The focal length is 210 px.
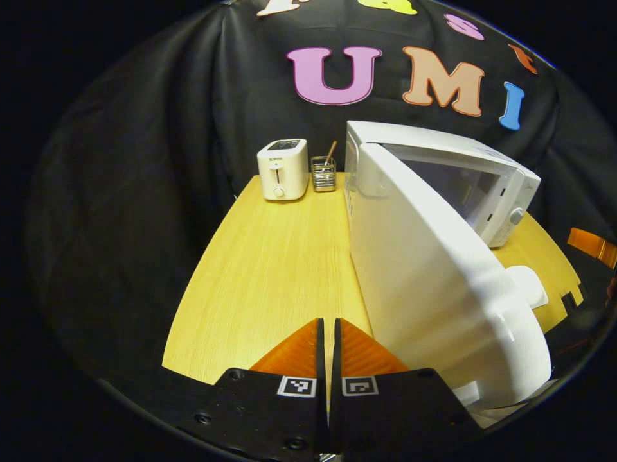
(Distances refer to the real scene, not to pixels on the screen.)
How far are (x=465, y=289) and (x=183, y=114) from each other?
799 millimetres

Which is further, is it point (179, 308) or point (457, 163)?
point (179, 308)

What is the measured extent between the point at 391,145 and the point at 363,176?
73 mm

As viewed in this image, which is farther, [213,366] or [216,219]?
[216,219]

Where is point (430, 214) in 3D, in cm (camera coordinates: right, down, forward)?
(8.3, -1.3, 12.2)

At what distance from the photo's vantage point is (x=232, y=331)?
0.28m

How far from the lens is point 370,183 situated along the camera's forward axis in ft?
0.78

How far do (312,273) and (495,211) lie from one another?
1.420 feet

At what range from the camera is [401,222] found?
0.16 meters

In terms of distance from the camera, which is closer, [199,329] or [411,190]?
[411,190]

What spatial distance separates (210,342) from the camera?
26.0 centimetres

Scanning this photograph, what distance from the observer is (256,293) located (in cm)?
34.2

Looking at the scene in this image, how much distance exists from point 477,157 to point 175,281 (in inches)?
33.79

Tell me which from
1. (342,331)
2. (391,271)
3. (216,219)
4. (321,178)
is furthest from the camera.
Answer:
(216,219)

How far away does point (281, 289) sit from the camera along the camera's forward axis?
0.35m

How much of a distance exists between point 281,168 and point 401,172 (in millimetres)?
400

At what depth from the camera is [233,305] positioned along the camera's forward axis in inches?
12.62

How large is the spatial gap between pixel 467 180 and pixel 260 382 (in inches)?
21.74

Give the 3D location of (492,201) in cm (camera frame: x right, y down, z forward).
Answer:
(38.9, -7.7, 30.3)

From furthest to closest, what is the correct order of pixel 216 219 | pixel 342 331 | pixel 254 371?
pixel 216 219 → pixel 342 331 → pixel 254 371

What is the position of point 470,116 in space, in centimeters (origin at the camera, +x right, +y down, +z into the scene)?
(58.7, -50.3, 46.6)

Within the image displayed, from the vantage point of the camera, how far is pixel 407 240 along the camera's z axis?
150 millimetres

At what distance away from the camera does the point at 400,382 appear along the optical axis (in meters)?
0.06
